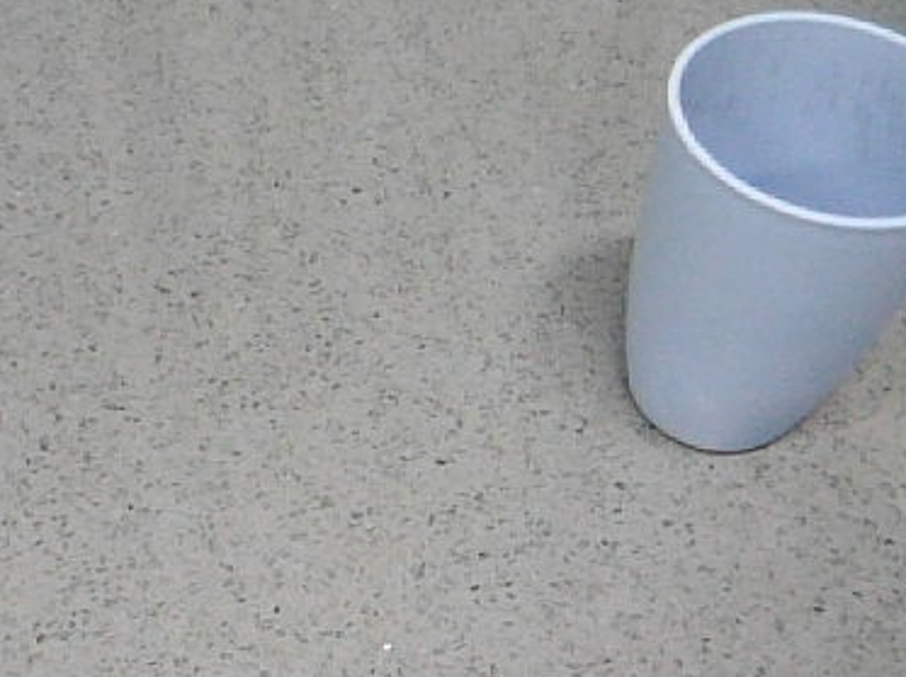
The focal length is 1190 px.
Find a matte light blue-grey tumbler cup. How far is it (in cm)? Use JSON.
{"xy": [827, 151], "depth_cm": 33.2}
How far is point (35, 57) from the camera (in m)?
0.45
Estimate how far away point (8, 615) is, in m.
0.32
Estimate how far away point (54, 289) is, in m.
0.38
